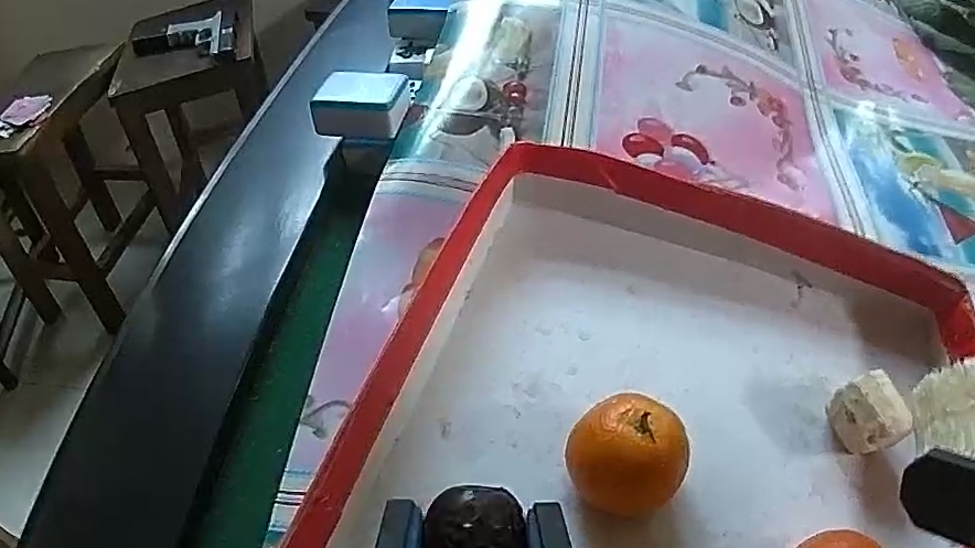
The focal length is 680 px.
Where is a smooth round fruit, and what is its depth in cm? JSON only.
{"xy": [631, 443], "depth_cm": 18.0}
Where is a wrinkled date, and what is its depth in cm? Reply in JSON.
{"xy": [478, 543], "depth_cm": 11.2}
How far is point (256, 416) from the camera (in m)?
0.23
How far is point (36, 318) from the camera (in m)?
1.26
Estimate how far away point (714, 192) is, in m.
0.24
